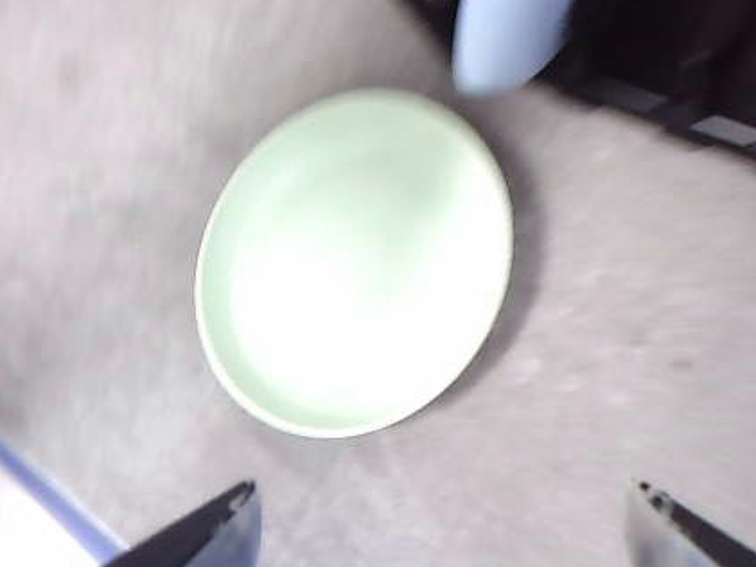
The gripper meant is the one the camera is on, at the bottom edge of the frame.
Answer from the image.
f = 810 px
Forward distance along the gripper's axis, fingertips to the pale green plate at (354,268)?
a) 133.8 cm
b) 69.4 cm
c) 36.0 cm
Answer: c)
Check: the pale green plate lies to the left of the end effector?
a) No
b) Yes
Answer: b)
